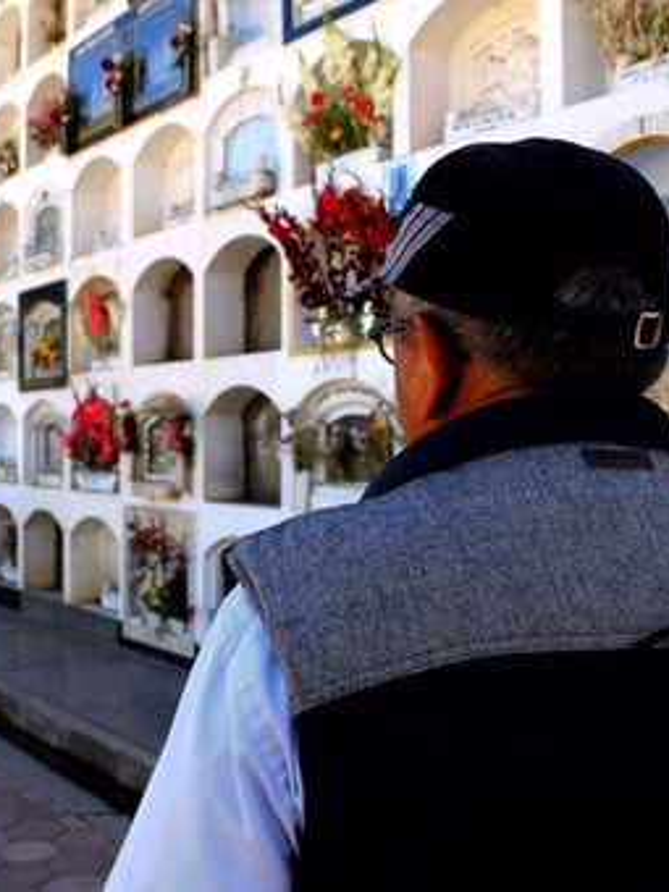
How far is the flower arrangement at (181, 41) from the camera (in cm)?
519.5
